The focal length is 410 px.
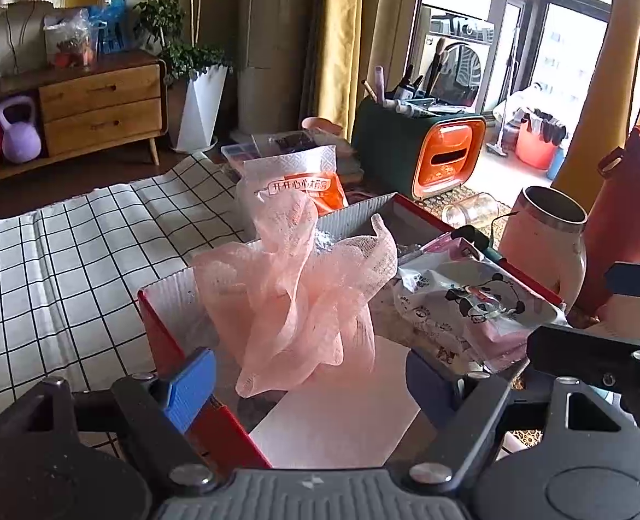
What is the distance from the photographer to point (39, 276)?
0.408 meters

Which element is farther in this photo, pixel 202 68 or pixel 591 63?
pixel 591 63

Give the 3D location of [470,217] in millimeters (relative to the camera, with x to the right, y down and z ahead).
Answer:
(222, -62, 575)

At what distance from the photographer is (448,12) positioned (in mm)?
1706

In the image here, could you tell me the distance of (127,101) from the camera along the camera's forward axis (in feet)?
4.656

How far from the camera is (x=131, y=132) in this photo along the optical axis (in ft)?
4.947

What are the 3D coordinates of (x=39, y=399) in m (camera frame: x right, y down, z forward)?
(-0.064, 0.032, 0.074)

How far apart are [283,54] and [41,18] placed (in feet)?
3.701

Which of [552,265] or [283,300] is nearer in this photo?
[283,300]

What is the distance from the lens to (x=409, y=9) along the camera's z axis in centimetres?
146.8

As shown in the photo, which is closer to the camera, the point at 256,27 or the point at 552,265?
the point at 552,265

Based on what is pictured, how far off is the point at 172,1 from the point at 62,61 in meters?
0.536

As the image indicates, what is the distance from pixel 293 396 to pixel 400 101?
1.558ft

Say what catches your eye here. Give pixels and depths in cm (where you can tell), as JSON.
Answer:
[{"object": "orange snack bag", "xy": [299, 185]}, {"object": "red bottle", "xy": [638, 215], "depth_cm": 38.4}, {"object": "open red-edged box", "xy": [163, 330], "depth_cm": 24.8}, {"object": "green-orange organizer", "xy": [425, 149], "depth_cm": 56.1}, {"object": "checked cloth", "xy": [15, 286], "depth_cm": 38.8}, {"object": "pink steel cup", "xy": [548, 242], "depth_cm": 38.9}]

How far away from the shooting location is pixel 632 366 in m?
0.098

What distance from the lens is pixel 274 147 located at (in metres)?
0.622

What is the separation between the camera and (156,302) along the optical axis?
0.280 metres

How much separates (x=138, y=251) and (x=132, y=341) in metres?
0.142
